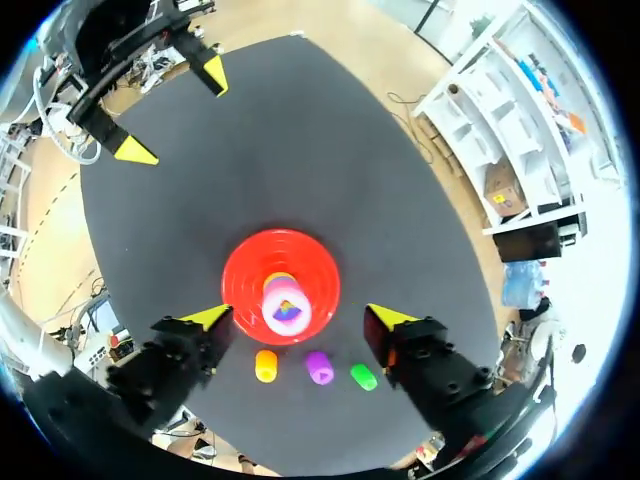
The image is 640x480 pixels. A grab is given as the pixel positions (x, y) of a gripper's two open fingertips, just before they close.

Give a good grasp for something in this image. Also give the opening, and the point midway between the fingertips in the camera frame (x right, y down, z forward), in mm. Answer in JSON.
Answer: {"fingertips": [[248, 362], [283, 365]], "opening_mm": 52, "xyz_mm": [-60, 192, 262]}

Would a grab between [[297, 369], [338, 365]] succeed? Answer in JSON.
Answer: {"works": true}

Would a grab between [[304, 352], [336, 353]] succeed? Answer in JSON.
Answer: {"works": false, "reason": "slips"}

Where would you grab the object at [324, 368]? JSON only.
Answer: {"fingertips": [[302, 372], [335, 359]]}

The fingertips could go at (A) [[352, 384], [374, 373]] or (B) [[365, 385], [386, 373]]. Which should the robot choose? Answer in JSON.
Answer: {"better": "A", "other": "slips"}

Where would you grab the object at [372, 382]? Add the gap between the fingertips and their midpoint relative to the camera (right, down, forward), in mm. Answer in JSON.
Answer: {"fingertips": [[351, 384], [374, 367]], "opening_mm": 47, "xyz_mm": [92, 234, 281]}

